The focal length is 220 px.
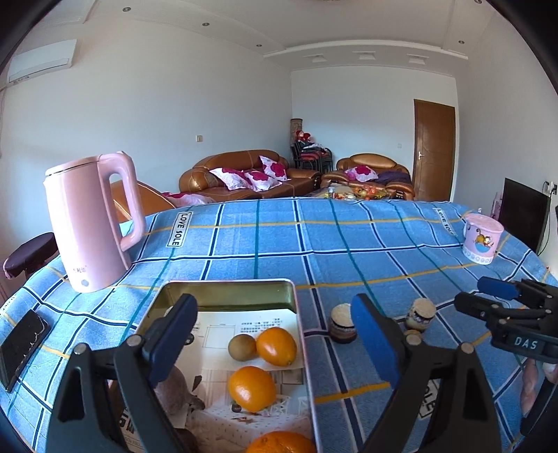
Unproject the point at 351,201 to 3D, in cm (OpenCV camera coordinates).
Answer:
(18.2, -8.6, 46.7)

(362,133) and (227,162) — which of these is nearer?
(227,162)

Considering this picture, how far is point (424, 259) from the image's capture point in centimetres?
31.5

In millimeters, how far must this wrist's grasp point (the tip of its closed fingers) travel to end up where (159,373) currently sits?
83

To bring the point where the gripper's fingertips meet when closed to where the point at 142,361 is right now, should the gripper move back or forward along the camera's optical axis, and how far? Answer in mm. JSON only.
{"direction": "back", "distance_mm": 70}

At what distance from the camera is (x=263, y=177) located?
2.645 m

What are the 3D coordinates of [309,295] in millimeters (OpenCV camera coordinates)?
(48, 74, 267)

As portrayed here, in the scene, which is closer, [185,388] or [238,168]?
[185,388]

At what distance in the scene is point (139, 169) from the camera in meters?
1.909

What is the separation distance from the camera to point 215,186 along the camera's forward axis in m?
2.328

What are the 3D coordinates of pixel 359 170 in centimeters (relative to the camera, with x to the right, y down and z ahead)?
(141.2, -112.0, 317.7)

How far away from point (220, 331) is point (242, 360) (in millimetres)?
51

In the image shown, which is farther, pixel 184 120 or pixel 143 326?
pixel 184 120

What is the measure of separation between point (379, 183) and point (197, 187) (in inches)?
103.45

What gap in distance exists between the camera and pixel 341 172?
337.4 cm

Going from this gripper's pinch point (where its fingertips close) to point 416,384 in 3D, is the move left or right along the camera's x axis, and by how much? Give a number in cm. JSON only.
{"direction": "right", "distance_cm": 4.7}

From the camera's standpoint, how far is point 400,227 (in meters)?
0.398

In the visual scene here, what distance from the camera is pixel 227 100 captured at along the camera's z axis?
2655 mm

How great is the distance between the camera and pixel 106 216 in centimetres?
27.1

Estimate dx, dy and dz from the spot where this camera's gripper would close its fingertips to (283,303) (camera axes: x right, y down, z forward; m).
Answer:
(0.012, 0.041, 0.110)

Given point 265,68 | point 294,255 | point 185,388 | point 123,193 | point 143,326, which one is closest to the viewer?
point 185,388

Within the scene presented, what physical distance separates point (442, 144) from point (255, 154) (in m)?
3.556

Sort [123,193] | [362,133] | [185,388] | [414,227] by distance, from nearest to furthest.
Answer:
1. [185,388]
2. [414,227]
3. [123,193]
4. [362,133]

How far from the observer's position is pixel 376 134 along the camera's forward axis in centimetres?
342.2

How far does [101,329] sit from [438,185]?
15.350ft

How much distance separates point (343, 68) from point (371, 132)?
4.988 ft

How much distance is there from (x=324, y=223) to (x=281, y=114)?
13.746 feet
